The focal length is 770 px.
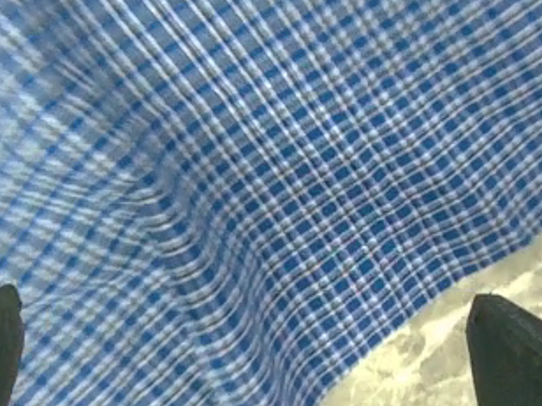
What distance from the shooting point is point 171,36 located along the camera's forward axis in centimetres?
21.0

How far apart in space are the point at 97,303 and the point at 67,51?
0.236 feet

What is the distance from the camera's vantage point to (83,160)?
21.2 centimetres

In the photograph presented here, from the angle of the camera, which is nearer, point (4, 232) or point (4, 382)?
point (4, 382)

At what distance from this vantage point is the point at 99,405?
0.752 ft

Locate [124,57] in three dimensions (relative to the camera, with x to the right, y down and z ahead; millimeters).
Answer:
(-40, -40, 209)

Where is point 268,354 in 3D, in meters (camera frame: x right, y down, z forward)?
(-0.001, 0.047, 0.235)

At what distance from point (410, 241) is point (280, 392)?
62 mm

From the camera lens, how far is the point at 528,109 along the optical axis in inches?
9.40

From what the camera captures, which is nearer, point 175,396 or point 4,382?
point 4,382

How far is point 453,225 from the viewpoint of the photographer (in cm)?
23.8

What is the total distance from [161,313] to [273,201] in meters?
0.047

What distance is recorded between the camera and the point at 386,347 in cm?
24.6

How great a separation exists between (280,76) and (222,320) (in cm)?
7.5

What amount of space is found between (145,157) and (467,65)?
10.0 centimetres

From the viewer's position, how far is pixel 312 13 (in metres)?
0.217

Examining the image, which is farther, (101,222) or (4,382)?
(101,222)

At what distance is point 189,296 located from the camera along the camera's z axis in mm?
227

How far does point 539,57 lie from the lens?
0.235 metres

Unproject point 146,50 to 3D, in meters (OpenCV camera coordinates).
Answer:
(-0.034, -0.042, 0.210)

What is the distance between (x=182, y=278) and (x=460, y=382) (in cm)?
10.1
